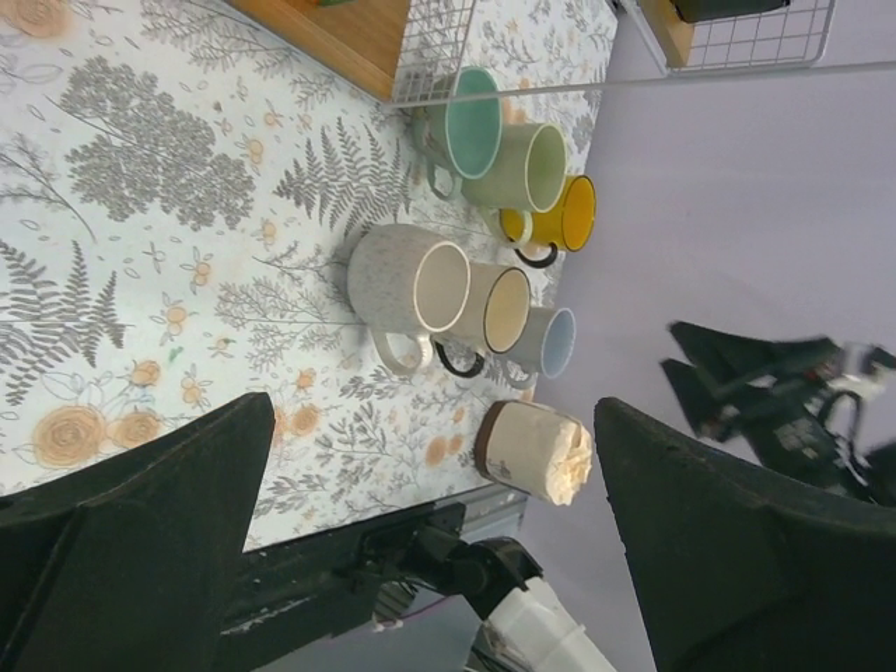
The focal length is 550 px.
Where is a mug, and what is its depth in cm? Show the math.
Position in the image: (409, 273)
Endpoints: (350, 258), (451, 326)
Size in pixels = sqrt((451 - 350)^2 + (326 - 258)^2) = 122 px
Real size ≈ 10.4 cm
Depth = focal length * real size / size in pixels = 550 * 10.4 / 122 = 46.9 cm
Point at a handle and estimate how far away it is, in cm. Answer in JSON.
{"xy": [381, 339], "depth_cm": 50.6}
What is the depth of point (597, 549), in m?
0.833
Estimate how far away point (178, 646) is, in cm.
9.7
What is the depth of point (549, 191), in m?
0.586
